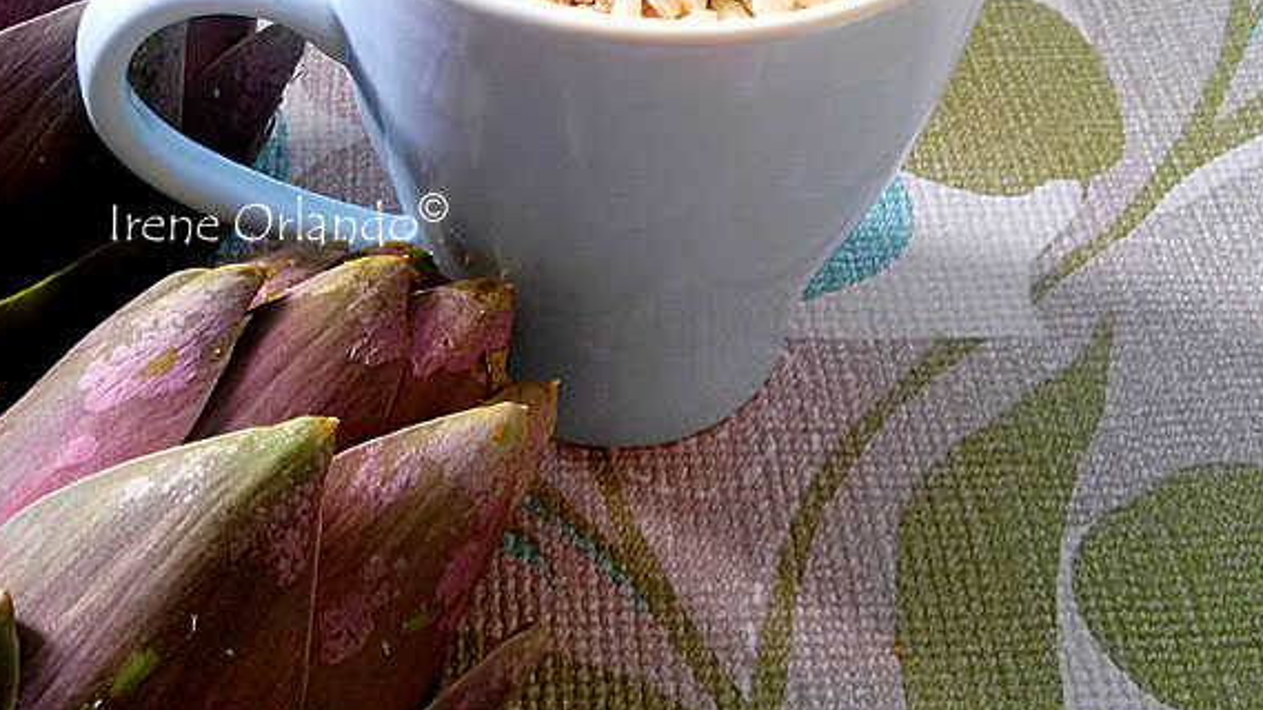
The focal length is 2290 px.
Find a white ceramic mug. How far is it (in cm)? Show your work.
Pixel: (591, 103)
Opposite edges: (98, 123), (977, 9)
Size in the image = sqrt((977 - 98)^2 + (123 - 9)^2) = 886 px
True size ≈ 10.6 cm
Distance from the camera = focal length * true size / size in the image = 2290 * 10.6 / 886 = 27.4 cm
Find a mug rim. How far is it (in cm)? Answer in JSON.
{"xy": [642, 25], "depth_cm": 24.9}
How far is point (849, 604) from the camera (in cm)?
30.0
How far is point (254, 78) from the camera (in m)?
0.311
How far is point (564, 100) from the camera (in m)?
0.257
